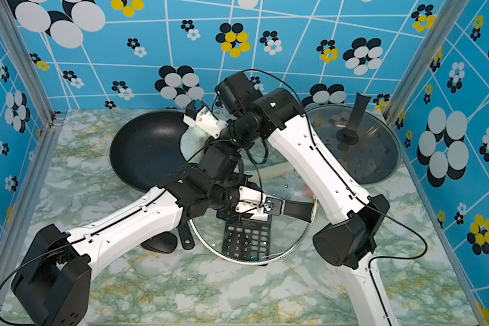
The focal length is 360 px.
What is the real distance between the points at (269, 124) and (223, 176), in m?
0.13
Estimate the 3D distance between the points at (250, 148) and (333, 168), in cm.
19.5
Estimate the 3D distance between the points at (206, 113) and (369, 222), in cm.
36.1
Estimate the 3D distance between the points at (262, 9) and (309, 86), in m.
0.33
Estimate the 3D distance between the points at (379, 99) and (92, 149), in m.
0.97
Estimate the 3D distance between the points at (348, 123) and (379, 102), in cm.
30.9
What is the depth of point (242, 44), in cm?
106.9
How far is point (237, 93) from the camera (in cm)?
65.5
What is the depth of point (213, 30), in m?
1.03
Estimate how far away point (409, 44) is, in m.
1.04
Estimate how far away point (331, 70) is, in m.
1.13
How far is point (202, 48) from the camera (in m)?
1.07
